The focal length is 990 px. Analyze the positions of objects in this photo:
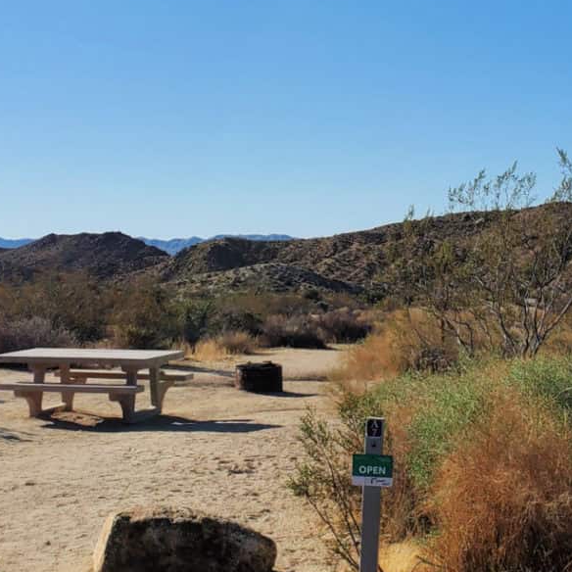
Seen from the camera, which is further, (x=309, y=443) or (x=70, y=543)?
(x=309, y=443)

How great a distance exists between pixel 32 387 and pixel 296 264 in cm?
4613

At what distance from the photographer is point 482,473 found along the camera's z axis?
508 centimetres

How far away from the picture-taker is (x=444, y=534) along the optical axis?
508 centimetres

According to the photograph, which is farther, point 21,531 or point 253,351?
point 253,351

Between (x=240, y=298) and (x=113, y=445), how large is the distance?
2037 centimetres

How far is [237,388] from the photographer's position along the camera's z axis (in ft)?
52.5

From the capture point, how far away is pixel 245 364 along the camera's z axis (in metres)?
16.0

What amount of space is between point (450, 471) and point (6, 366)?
15477 millimetres

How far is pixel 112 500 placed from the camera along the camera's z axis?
7.89 metres

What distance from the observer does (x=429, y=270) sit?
14.0m

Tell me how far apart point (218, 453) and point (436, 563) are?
522cm

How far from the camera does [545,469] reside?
502cm

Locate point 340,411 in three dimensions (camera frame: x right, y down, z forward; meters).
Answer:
(0.45, 1.05, 8.33)

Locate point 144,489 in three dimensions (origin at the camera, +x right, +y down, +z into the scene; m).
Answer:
(-1.21, 1.74, 8.38)

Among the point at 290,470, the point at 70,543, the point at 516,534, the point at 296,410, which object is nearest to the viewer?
the point at 516,534

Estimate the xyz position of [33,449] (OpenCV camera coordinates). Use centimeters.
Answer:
(-275, 178, 1064)

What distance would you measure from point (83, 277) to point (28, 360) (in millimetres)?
15792

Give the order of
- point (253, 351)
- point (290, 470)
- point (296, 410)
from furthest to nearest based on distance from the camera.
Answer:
point (253, 351) → point (296, 410) → point (290, 470)

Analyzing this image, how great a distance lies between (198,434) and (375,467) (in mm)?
6574

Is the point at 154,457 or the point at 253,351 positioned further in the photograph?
the point at 253,351

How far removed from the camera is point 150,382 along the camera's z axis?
13513mm

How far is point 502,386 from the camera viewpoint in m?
6.66
